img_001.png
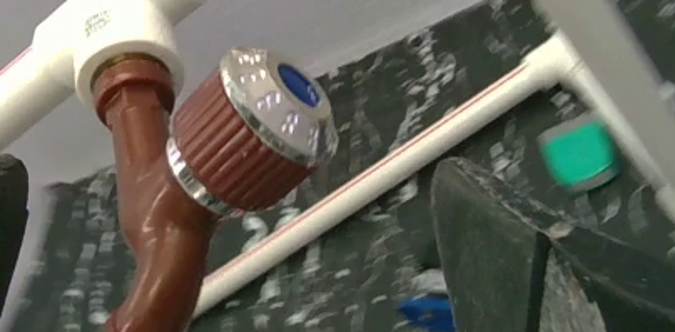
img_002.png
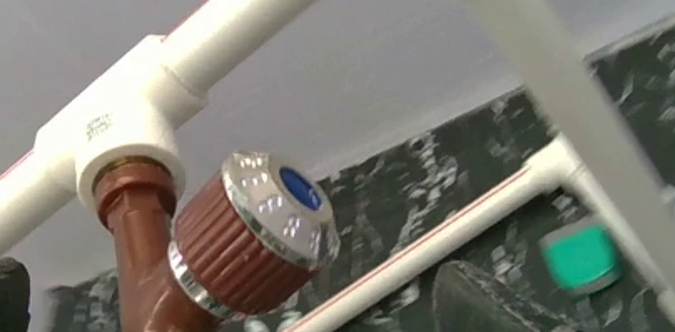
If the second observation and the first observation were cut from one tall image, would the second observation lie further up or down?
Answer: up
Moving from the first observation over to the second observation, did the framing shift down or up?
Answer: up
